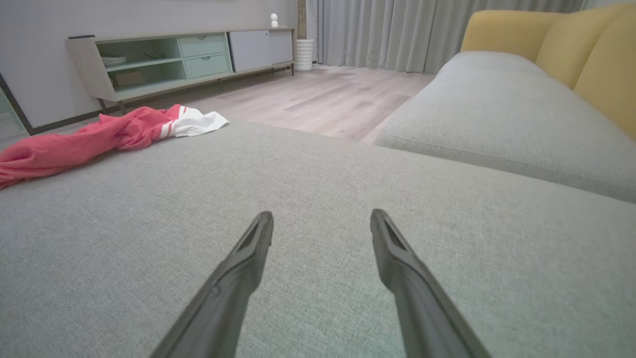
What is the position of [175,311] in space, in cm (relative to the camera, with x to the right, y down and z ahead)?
(-10.0, 7.8, 16.8)

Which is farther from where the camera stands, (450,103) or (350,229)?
(450,103)

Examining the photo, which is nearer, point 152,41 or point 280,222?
point 280,222

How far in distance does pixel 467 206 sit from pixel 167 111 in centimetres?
56.0

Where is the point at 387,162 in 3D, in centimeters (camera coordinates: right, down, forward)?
(9.4, -4.9, 33.2)

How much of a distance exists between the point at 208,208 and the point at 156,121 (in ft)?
0.934

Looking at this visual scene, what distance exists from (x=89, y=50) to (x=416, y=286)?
2120 mm

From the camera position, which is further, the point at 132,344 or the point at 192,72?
the point at 192,72

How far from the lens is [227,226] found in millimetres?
228

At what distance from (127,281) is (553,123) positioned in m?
0.780

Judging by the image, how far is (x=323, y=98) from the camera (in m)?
2.120

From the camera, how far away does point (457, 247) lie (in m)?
0.200

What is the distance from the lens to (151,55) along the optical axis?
1834 millimetres

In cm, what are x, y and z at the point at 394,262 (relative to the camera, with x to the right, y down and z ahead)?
(2.5, 2.1, 8.0)

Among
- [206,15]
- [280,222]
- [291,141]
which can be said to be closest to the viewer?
[280,222]

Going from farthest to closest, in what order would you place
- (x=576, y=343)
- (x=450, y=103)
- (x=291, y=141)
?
(x=450, y=103), (x=291, y=141), (x=576, y=343)

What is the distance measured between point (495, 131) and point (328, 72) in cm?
302.0

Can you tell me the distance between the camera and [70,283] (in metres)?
0.191

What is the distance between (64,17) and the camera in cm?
141.2

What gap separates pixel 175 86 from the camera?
181.6cm

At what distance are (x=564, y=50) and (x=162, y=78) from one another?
2.683 meters

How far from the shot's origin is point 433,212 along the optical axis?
9.28 inches

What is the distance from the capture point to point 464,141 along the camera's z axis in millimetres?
492
